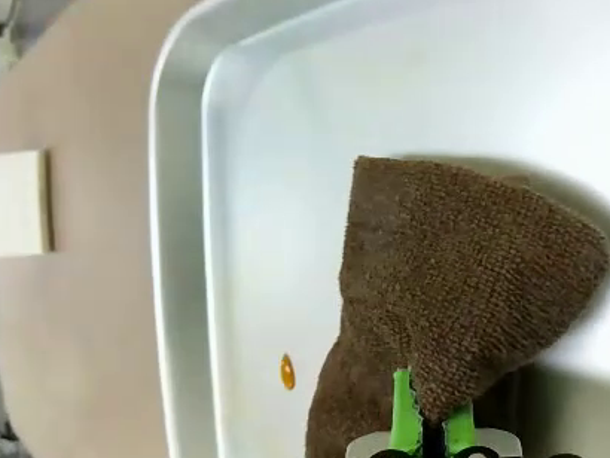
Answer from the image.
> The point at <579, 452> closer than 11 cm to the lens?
no
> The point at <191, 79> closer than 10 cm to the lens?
no
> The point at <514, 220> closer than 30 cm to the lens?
yes
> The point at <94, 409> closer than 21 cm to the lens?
no
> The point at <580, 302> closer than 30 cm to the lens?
yes
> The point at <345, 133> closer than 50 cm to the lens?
yes
